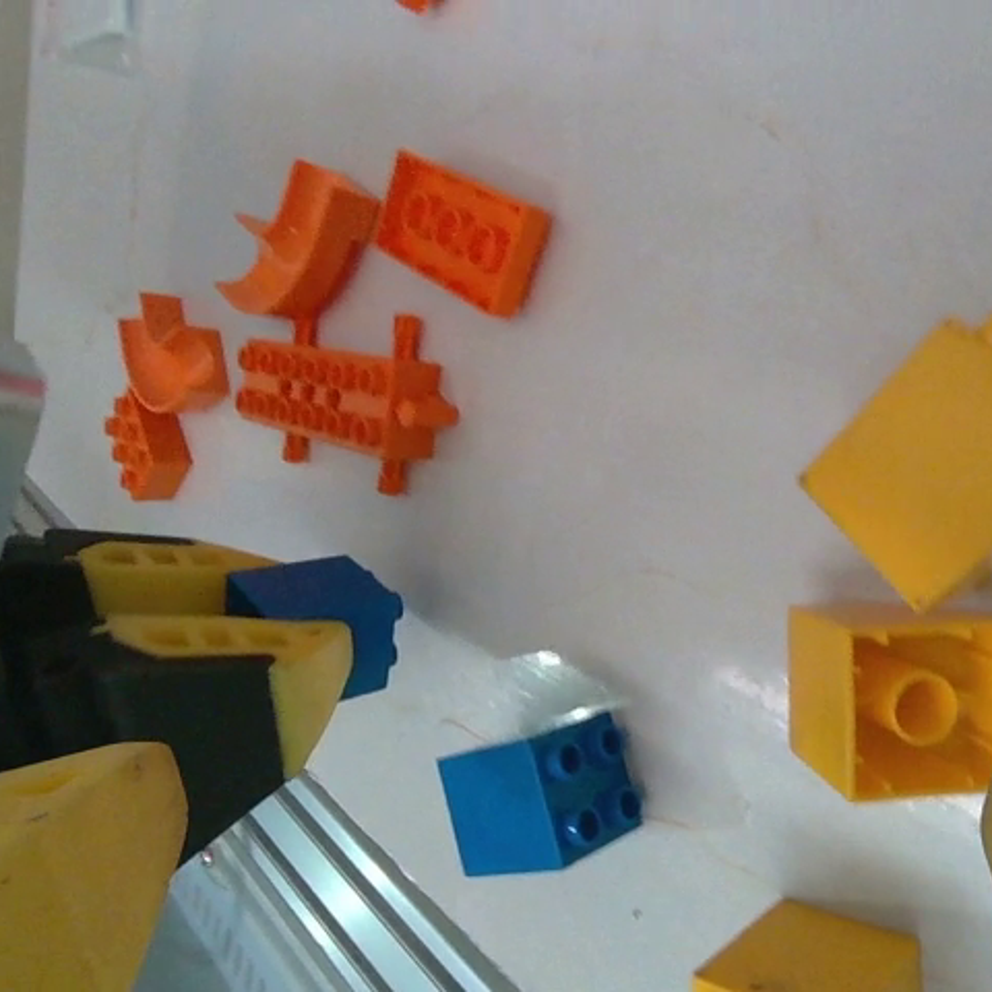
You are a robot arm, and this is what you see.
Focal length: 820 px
Query: Gripper should close in on the yellow cube near (970, 449). Down or up in the image?
Result: up
Query: Which direction in the image, down or up, should the yellow brick near (900, 711) be moved toward the yellow cube near (970, 449)?
Result: up
Query: Tell me: left or right, which way does the yellow cube near (970, 449) have to move in this photo to be in line with the gripper?
Result: left
Query: right or left: gripper position relative to the yellow brick near (900, 711) in the photo?
Result: left
